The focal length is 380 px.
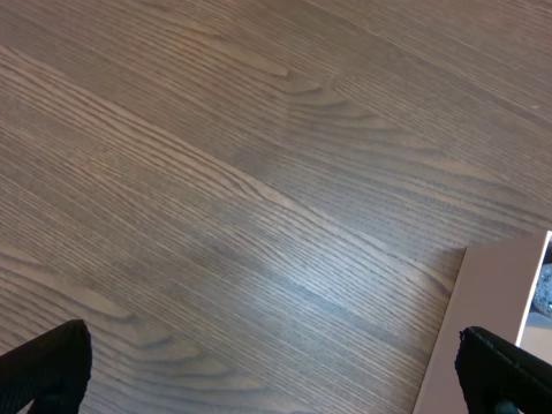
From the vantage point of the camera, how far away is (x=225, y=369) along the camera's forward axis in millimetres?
324

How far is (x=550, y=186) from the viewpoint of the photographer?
39.0 cm

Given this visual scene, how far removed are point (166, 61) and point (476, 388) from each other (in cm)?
39.1

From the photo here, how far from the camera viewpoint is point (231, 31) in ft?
1.317

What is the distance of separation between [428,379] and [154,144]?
33.4 centimetres

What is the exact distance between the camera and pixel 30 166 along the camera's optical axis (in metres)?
0.351

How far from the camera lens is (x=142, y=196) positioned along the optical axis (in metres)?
0.353

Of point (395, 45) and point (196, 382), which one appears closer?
point (196, 382)

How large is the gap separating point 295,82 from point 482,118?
20.6 centimetres

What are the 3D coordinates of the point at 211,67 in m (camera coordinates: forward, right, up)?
(0.389, -0.067, 0.145)

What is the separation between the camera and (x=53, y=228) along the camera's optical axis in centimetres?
33.9

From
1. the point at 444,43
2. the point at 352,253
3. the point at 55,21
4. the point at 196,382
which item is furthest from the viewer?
the point at 444,43

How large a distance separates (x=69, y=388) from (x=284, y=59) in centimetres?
37.5

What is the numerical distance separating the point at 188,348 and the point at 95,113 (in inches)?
9.51

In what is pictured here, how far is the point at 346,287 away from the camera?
1.144 feet

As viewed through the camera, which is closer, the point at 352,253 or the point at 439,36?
the point at 352,253

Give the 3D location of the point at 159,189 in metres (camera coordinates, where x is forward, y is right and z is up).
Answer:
(0.355, -0.110, 0.016)

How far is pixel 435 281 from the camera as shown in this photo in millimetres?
357

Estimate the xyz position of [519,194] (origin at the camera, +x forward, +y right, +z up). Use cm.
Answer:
(38.5, 25.3, 1.3)

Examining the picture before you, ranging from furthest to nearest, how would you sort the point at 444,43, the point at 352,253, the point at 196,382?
the point at 444,43 > the point at 352,253 > the point at 196,382

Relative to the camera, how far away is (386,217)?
36.7 centimetres

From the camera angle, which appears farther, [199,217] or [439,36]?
[439,36]

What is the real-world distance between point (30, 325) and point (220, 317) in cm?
16.2
